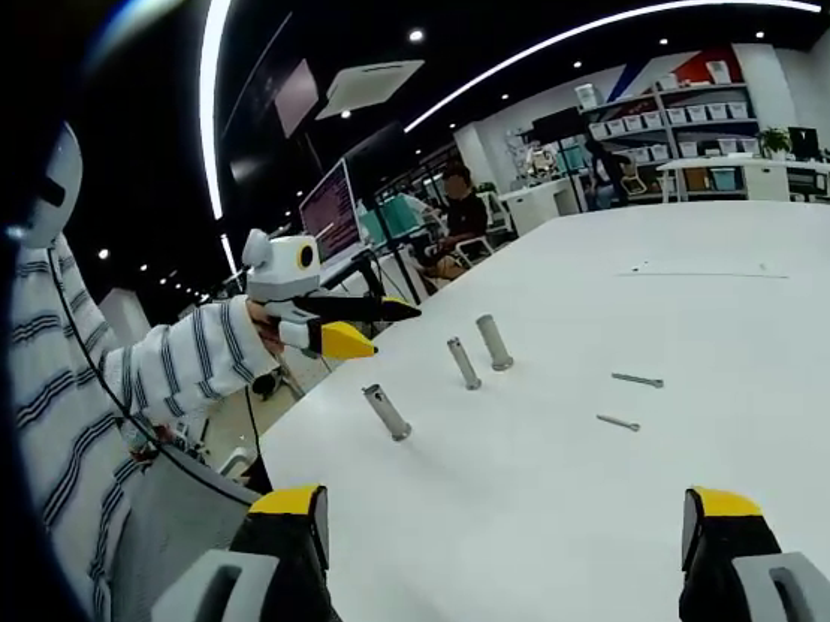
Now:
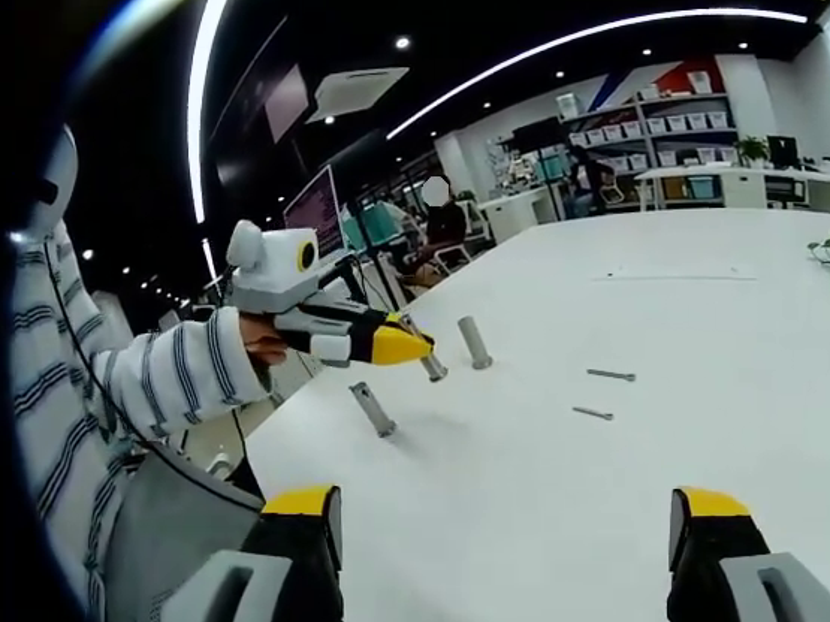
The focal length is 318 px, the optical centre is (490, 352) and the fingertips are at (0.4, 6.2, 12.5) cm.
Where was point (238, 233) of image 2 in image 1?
[251, 238]
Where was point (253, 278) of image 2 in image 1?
[261, 274]
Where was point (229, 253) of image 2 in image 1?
[244, 254]
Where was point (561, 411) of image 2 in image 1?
[583, 416]
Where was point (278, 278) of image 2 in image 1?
[280, 273]
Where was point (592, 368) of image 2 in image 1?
[618, 372]
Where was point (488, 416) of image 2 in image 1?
[507, 421]
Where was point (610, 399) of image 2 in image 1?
[636, 405]
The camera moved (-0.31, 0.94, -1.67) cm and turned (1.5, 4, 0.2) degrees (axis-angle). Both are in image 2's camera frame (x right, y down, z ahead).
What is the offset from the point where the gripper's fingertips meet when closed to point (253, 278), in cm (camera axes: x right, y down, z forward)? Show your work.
Match in image 1: (261, 274)
Lens distortion: too large to triangulate
Depth by eye ≈ 19.1 cm
Right of the camera ≈ -18.5 cm
Down from the camera ≈ -5.7 cm
From the fingertips = (right, down, depth) - fingertips = (-18.5, -5.7, 19.1) - (0.4, 6.2, 12.5) = (-18.9, -11.9, 6.6) cm
Would closing now pinch that exact spot? no
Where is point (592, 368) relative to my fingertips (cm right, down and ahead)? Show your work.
Match in image 1: (618, 372)
Lens distortion: small
With the camera's turn undone = (618, 372) rotated by (-1.5, -4, -0.2) degrees = (593, 379)
Parallax in y = 379 - 368 = 11 px
Pixels from centre = 379 - 352 = 27 px
Depth = (focal length * move down - pixels from centre * move ahead) / parallax = (318 * 0.94 - 27 * (-1.67)) / 11 = (298.92 - (-45.09)) / 11 = 344.01 / 11 = 31.3 cm
Right of the camera ≈ 10.4 cm
Down from the camera ≈ 1.6 cm
From the fingertips = (right, down, depth) - fingertips = (10.4, 1.6, 31.3) - (0.4, 6.2, 12.5) = (10.0, -4.6, 18.8) cm
Would closing now pinch that exact spot? no
